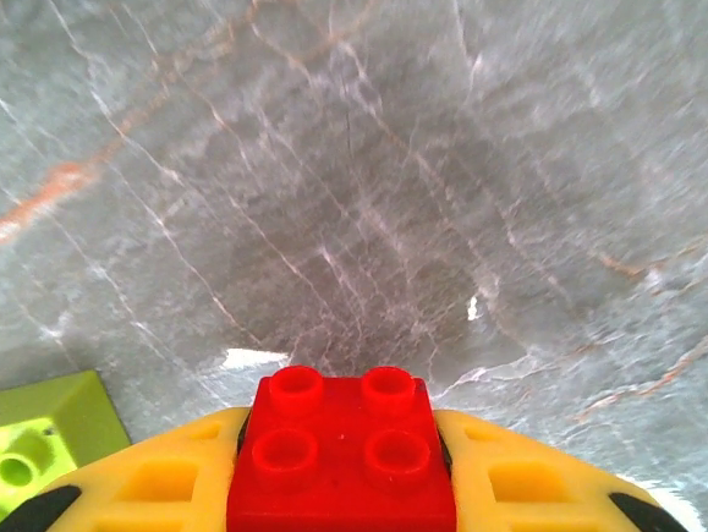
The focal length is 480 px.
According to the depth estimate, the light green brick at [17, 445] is 9 centimetres from the camera.
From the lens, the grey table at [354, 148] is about 10 centimetres away.
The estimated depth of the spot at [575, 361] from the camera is 11 centimetres.
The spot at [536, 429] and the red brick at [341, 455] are 6 centimetres apart.
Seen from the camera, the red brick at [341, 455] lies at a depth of 8 centimetres.
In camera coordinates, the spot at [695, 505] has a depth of 12 centimetres.
